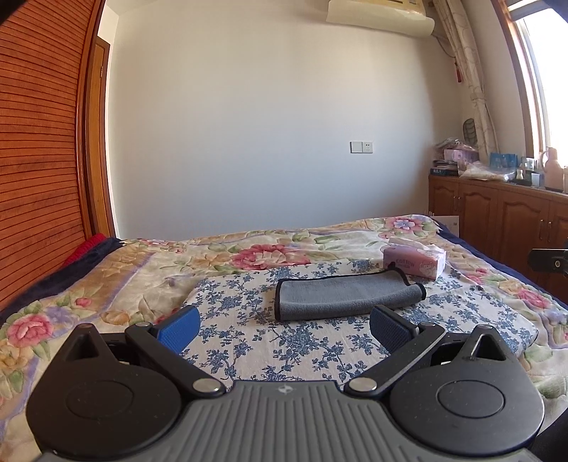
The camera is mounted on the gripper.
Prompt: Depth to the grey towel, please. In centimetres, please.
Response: The camera is separated from the grey towel by 51.1 centimetres.

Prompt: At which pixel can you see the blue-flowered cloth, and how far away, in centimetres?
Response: (249,320), 45.2 centimetres

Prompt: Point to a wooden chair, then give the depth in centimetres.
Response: I'd need a view that shows the wooden chair, and this one doesn't.

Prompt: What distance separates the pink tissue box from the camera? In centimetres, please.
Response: From the lens, the pink tissue box is about 57.1 centimetres away.

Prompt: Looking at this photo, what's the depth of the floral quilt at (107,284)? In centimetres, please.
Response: From the lens, the floral quilt at (107,284) is about 58.8 centimetres away.

